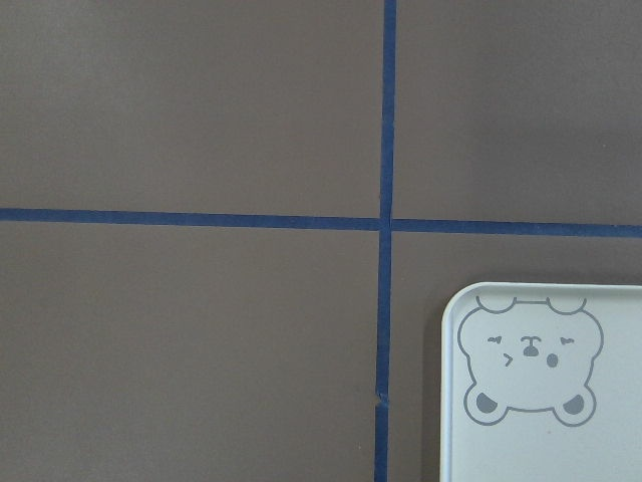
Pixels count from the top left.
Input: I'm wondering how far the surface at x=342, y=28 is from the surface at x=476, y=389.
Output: about 11.9 inches
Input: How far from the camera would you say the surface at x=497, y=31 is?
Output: about 14.8 inches
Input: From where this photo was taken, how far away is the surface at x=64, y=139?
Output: about 14.6 inches
